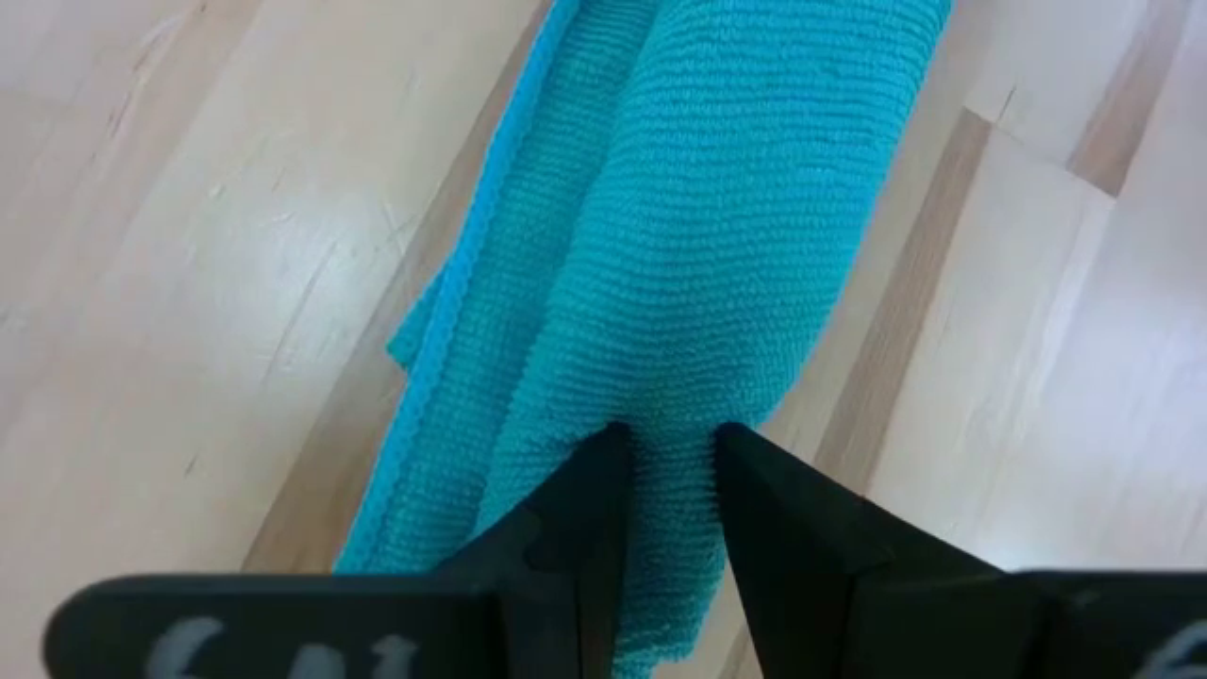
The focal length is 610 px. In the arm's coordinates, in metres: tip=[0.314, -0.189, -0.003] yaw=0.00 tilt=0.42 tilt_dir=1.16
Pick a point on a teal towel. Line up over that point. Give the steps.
Teal towel: at (627, 302)
Spot straight below the gripper: (665, 452)
Gap right in the image ≈ -0.008 m
Gap up in the image ≈ 0.025 m
Image right, in the arm's axes = (cos(yaw), sin(yaw)) = (cos(0.00), sin(0.00)) = (1.000, 0.000)
Image up, in the arm's axes = (-sin(yaw), cos(yaw)) = (0.000, 1.000)
Move = gap right · image right + gap up · image up = -0.008 · (1.000, 0.000) + 0.025 · (0.000, 1.000) = (-0.008, 0.025) m
Goal = tip + move = (0.314, -0.189) + (-0.008, 0.025) = (0.306, -0.164) m
Length of the move = √((-0.008)² + 0.025²) = 0.026 m
Lined up before the move (within 0.02 m)? 0.026 ≥ 0.02, so no
